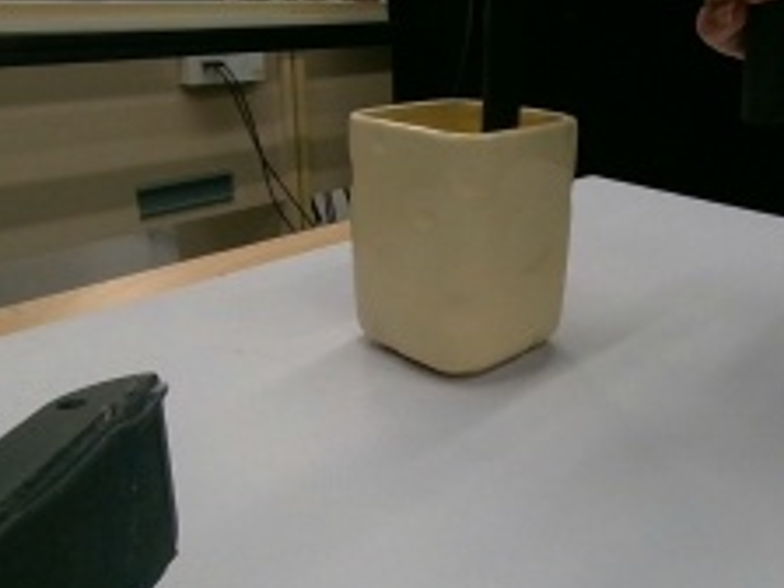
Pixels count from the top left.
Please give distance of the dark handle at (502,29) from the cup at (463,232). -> Approx. 3.5 inches
